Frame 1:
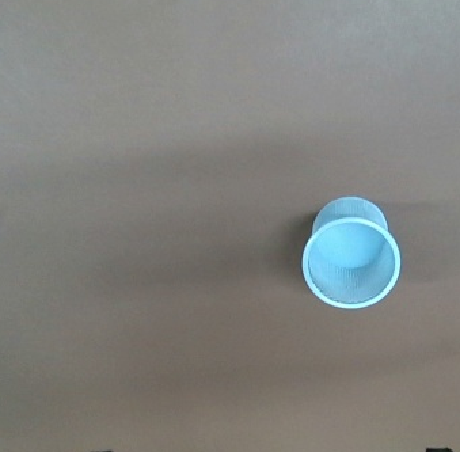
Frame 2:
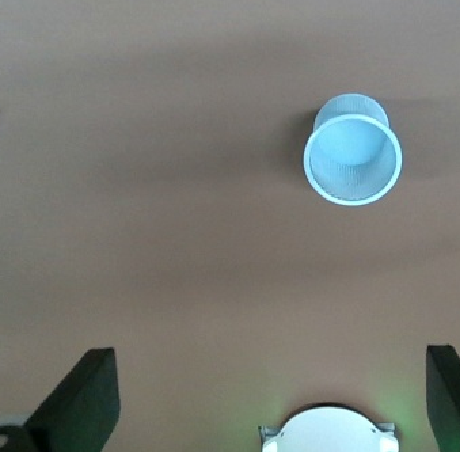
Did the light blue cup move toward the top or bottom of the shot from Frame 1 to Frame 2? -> top
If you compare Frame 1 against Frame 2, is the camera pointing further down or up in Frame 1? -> up
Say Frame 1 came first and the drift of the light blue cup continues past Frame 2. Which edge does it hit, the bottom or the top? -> the top
